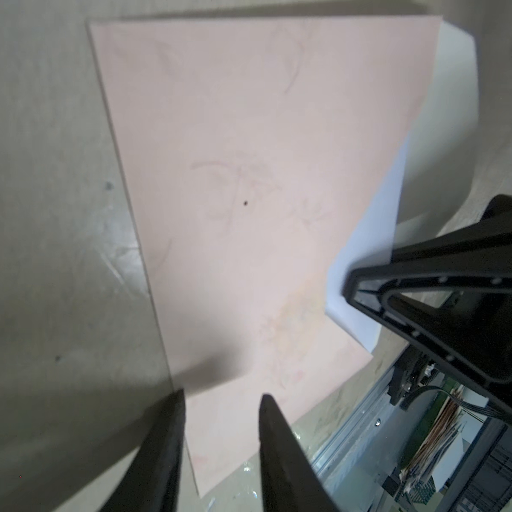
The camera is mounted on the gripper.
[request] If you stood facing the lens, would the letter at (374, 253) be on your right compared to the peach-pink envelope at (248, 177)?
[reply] no
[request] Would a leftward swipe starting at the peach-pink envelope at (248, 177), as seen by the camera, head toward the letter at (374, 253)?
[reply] no
